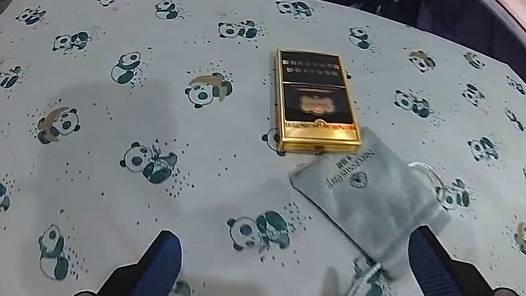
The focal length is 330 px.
Operator: Which way, left or right, should the grey drawstring pouch be dragged across the image to reach the panda-print cloth at (131, 133)?
Robot: left
Operator: To get to the panda-print cloth at (131, 133) in this view, which way must the black-and-gold cigarette pack slide, left or right?
Robot: left
Operator: Is the black-and-gold cigarette pack less than 36 millimetres wide from edge to edge?
Robot: no
Operator: If the grey drawstring pouch is your reference, is the black-and-gold cigarette pack up or down in this image?
Robot: up
Operator: In the image, to move the panda-print cloth at (131, 133) to the grey drawstring pouch, is the direction down or up?
Robot: down
